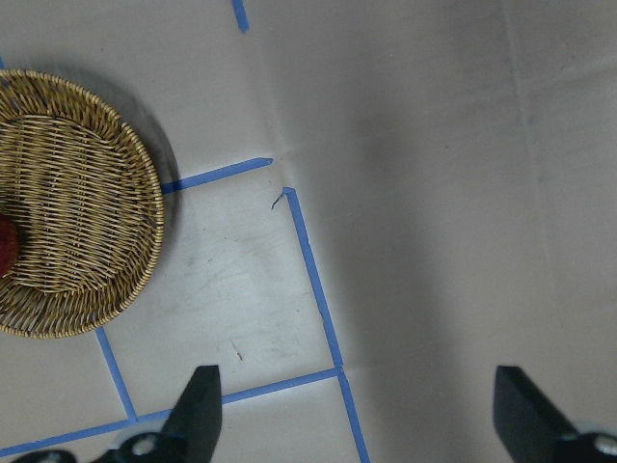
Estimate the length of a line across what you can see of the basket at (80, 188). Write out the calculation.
Real span ≈ 22.5 cm
Edges: (81, 88), (81, 332)
Apparent span = 332 − 88 = 244 px
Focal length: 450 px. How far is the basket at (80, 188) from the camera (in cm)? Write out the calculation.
Depth = focal length × real span / apparent span = 450 × 22.5 / 244 = 41.5 cm
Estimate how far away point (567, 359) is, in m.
0.48
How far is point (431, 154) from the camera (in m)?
0.43
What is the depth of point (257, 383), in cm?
47.8
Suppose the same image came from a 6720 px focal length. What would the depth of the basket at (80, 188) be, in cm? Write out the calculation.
Depth = focal length × real span / apparent span = 6720 × 22.5 / 244 = 619.7 cm
